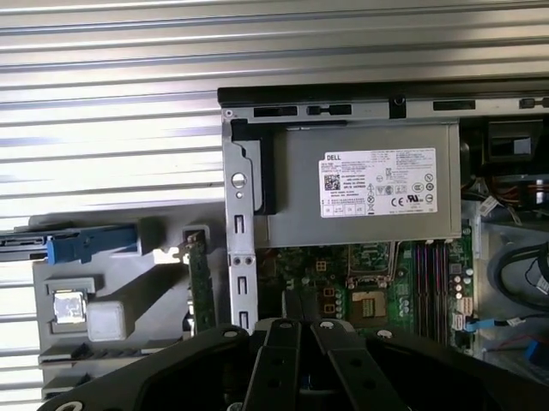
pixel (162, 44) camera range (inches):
14.5
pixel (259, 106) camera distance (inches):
8.2
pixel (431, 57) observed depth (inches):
14.5
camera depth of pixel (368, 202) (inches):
8.8
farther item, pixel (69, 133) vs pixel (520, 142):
pixel (69, 133)
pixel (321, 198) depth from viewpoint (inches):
8.8
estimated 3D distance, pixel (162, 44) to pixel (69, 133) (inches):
5.6
